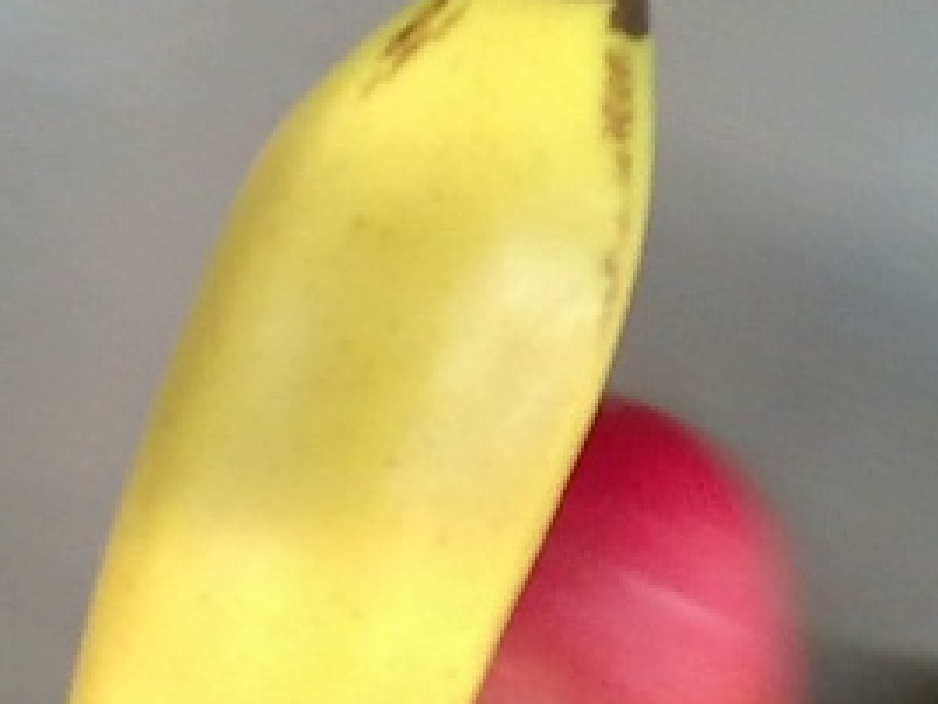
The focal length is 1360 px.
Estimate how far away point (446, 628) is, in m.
0.111
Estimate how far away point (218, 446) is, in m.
0.108
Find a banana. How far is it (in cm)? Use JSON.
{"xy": [379, 394], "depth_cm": 10.3}
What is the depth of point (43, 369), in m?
0.275
